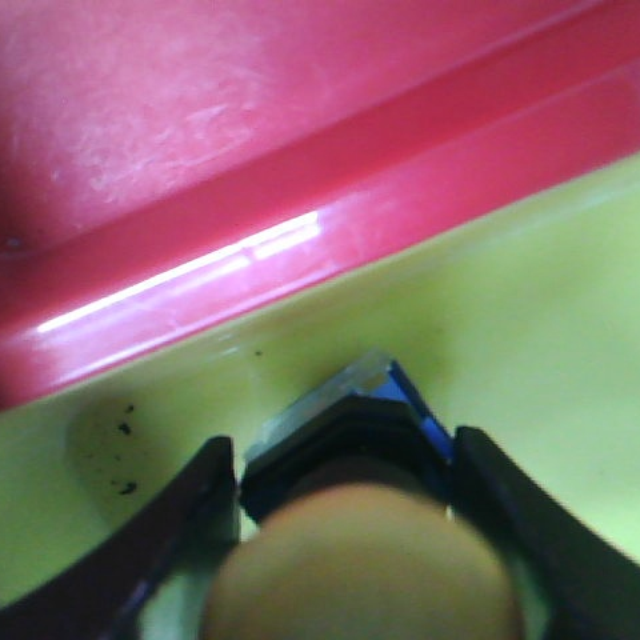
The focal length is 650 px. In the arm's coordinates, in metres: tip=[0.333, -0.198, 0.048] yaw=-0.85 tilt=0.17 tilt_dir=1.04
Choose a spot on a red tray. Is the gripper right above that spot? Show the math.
Red tray: pixel (150, 167)
Going straight down, the gripper lands at: (359, 484)
Gap right in the picture ≈ -0.043 m
Gap up in the picture ≈ 0.056 m
Picture right, in the arm's axes = (cos(yaw), sin(yaw)) = (cos(-0.85), sin(-0.85)) = (0.660, -0.751)
Picture up, in the arm's axes = (-sin(yaw), cos(yaw)) = (0.751, 0.660)
Move = gap right × picture right + gap up × picture up = -0.043 × (0.660, -0.751) + 0.056 × (0.751, 0.660) = (0.014, 0.069) m
Goal = tip + move = (0.333, -0.198) + (0.014, 0.069) = (0.347, -0.129) m
Distance to move = √(0.014² + 0.069²) = 0.070 m
Lined up (within 0.02 m)? 0.070 ≥ 0.02, so no
